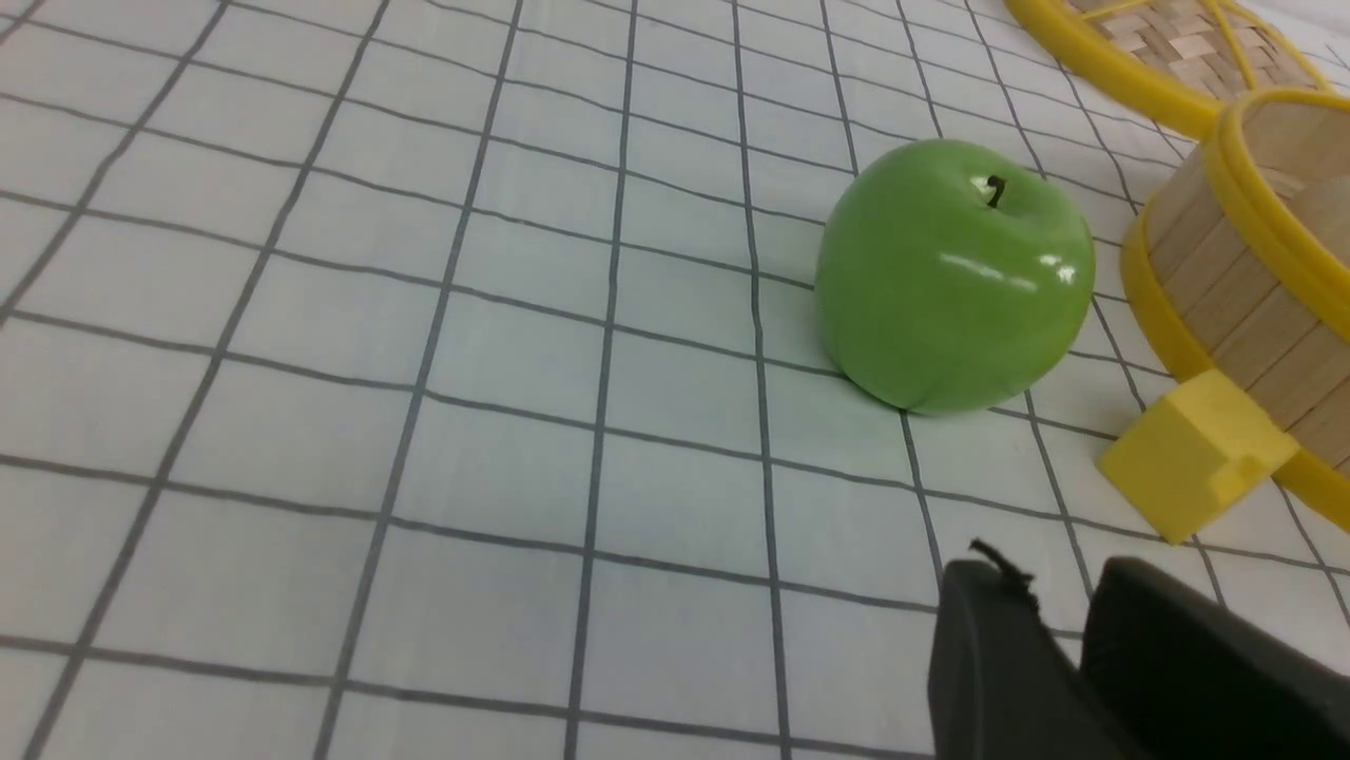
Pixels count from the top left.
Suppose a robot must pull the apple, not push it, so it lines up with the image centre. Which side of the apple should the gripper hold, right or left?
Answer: left
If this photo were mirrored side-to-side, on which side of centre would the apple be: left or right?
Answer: left
